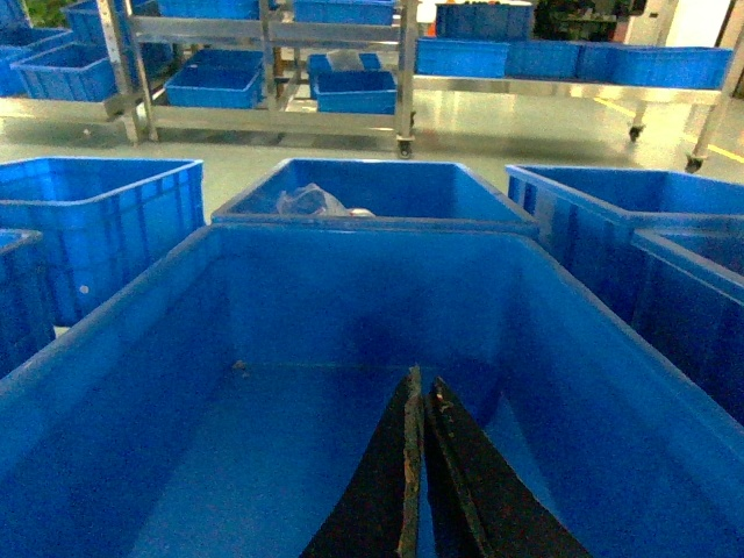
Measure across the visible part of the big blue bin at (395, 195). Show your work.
Actual size: about 33.9 cm
Edge pixels: (246, 189), (508, 200)
Size in pixels = sqrt((508 - 246)^2 + (200 - 189)^2) = 262 px
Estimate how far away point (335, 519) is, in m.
0.063
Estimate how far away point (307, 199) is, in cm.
70.2
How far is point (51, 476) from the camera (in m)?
0.223
